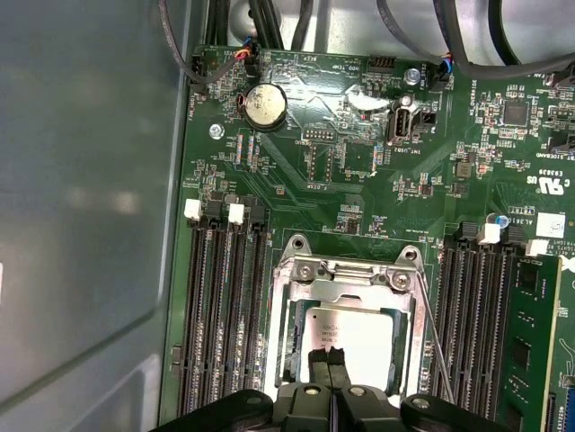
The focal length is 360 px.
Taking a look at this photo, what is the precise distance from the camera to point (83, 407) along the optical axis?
117 millimetres

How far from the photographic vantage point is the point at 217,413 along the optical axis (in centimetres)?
9.2

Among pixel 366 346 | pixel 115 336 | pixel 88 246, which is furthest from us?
pixel 366 346

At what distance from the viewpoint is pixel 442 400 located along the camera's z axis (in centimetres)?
10.3

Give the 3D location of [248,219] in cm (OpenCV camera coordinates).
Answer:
(-1.8, -0.2, 16.8)

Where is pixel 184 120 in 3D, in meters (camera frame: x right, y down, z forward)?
(-0.052, -0.052, 0.181)

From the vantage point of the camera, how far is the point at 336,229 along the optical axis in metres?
0.177

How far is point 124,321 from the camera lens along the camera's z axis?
0.462 ft

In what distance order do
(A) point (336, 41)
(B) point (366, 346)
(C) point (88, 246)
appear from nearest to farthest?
(C) point (88, 246)
(B) point (366, 346)
(A) point (336, 41)

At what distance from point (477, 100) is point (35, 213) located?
0.187 metres

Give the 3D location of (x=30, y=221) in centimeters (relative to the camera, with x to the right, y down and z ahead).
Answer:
(-6.3, 0.0, 8.7)

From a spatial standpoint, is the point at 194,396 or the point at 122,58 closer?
the point at 122,58

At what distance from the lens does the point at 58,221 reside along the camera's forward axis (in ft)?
0.320

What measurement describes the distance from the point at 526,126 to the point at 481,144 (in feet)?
0.076

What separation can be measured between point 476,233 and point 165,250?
148mm

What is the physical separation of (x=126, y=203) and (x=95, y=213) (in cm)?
2.0

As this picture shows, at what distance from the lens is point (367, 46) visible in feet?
0.622

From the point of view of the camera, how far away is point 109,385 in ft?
0.436

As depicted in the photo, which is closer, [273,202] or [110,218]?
[110,218]

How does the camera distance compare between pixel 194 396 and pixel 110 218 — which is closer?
pixel 110 218

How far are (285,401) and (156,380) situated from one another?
0.328 feet

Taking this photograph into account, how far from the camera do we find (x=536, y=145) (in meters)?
0.172

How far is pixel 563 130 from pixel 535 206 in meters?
0.039
